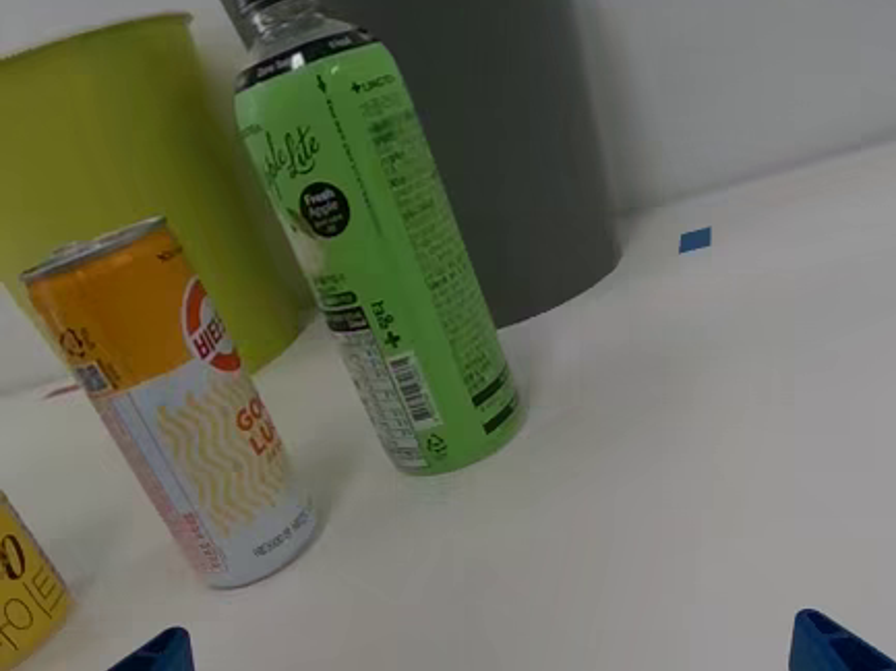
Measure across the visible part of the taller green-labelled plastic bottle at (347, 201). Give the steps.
True size ≈ 5.9 cm
Edge pixels: (286, 227), (433, 166)
Size in pixels = √((433 − 286)² + (227 − 166)²) = 159 px
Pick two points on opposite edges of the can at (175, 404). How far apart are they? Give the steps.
True size ≈ 5.1 cm
Edge pixels: (115, 440), (241, 366)
Size in pixels = √((241 − 115)² + (440 − 366)²) = 146 px
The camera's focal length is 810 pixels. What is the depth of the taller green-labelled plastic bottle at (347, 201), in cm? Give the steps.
Depth = focal length × true size ÷ size in pixels = 810 × 5.9 ÷ 159 = 30.1 cm
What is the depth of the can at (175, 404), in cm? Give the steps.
Depth = focal length × true size ÷ size in pixels = 810 × 5.1 ÷ 146 = 28.3 cm
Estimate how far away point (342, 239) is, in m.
0.294
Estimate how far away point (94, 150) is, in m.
0.476
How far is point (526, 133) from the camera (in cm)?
43.5
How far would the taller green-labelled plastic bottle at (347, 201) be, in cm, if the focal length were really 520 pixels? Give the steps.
Depth = focal length × true size ÷ size in pixels = 520 × 5.9 ÷ 159 = 19.3 cm
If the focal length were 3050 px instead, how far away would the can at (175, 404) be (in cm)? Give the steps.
Depth = focal length × true size ÷ size in pixels = 3050 × 5.1 ÷ 146 = 106.5 cm
